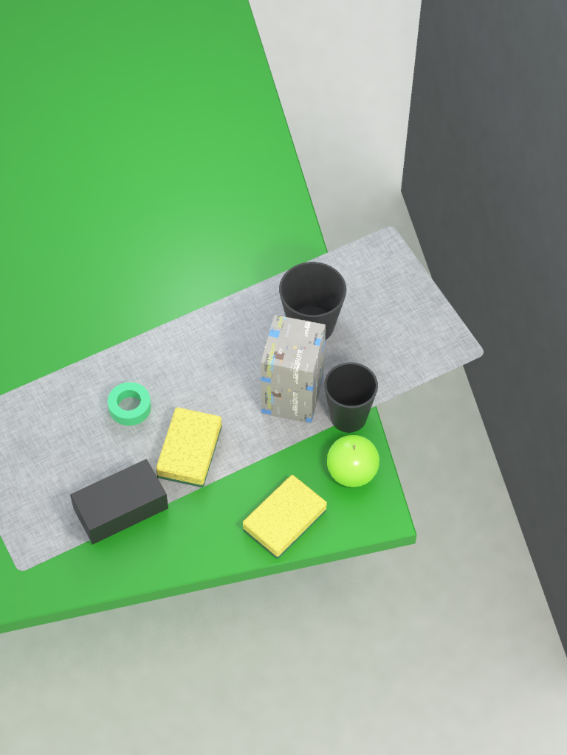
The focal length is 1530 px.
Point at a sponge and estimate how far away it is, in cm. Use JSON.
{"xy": [189, 447], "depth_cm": 197.6}
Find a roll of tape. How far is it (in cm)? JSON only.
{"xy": [131, 414], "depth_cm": 200.8}
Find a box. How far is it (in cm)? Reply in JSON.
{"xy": [292, 369], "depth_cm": 191.9}
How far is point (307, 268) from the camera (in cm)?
206.2
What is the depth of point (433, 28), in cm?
267.2
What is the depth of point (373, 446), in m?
1.949
